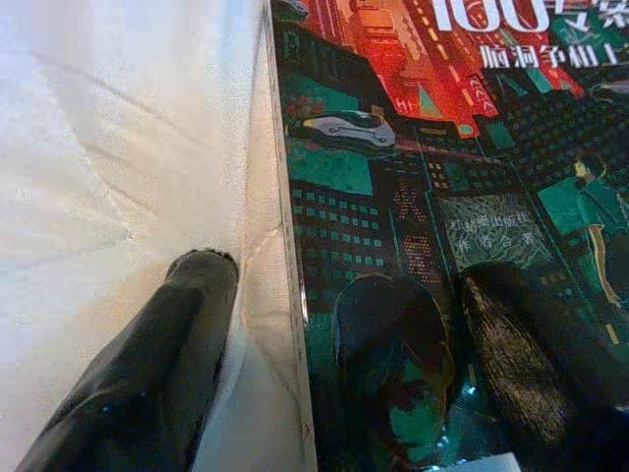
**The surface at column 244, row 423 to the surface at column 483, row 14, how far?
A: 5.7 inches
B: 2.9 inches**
A

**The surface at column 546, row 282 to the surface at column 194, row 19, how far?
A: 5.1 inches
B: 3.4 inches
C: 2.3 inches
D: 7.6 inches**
A

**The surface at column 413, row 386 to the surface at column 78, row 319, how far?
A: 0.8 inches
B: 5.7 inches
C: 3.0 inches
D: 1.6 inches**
C

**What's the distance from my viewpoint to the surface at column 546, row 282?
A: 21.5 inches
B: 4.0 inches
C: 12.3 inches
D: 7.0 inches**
B

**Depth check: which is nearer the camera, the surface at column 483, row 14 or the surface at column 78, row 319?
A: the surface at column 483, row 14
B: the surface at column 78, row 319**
B

